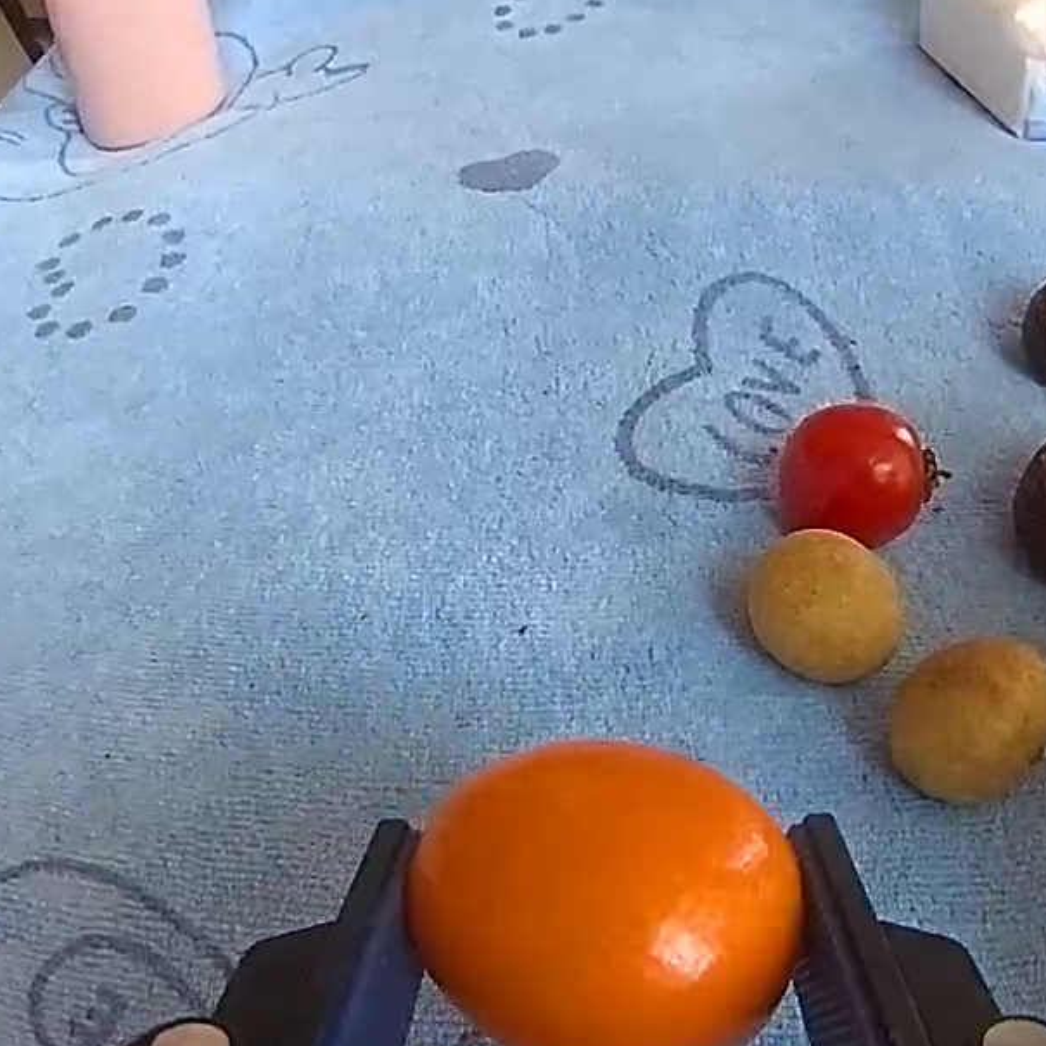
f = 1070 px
Moving leftward in the image from the smooth round orange located at <600, 903>, is the gripper heading away from or toward the small yellow fruit located at <822, 599>?
Away from.
Does the smooth round orange located at <600, 903> miss out on being the less distant of it and the small red tomato located at <860, 474> from the lens?
No.
If y grows downward from the top of the photo, does the smooth round orange located at <600, 903> have a bigger y than the small yellow fruit located at <822, 599>?
Yes.
To shift the view from the small red tomato located at <860, 474> toward the smooth round orange located at <600, 903>, should the camera pan left or right?
Left.
Stretching a string straight from the camera to each, which of the small yellow fruit located at <822, 599> or the smooth round orange located at <600, 903> needs more string?
The small yellow fruit.
